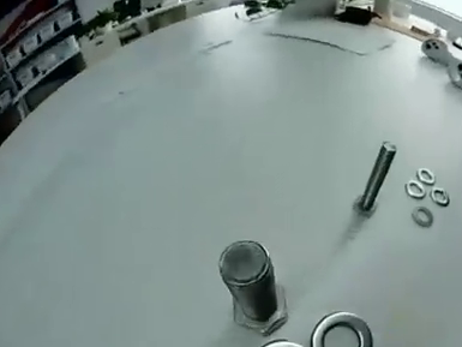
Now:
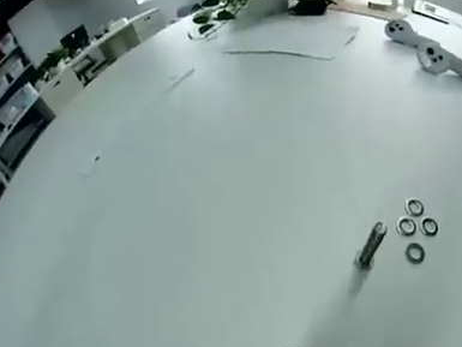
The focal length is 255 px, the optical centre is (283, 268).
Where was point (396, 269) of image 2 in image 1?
[401, 228]
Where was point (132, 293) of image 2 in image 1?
[105, 204]
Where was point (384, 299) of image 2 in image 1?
[383, 254]
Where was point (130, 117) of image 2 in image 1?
[161, 68]
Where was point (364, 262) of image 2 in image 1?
[365, 206]
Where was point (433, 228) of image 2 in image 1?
[445, 200]
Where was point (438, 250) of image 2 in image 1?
[448, 220]
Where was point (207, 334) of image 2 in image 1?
[164, 252]
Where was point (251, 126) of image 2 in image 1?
[273, 85]
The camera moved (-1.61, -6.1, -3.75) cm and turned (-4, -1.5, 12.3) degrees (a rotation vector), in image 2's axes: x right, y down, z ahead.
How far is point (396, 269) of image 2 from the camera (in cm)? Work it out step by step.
In image 1: (401, 228)
Lens distortion: too large to triangulate
Depth ≈ 20.4 cm
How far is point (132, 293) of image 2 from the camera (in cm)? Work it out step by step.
In image 1: (105, 204)
Lens distortion: too large to triangulate
Depth ≈ 22.4 cm
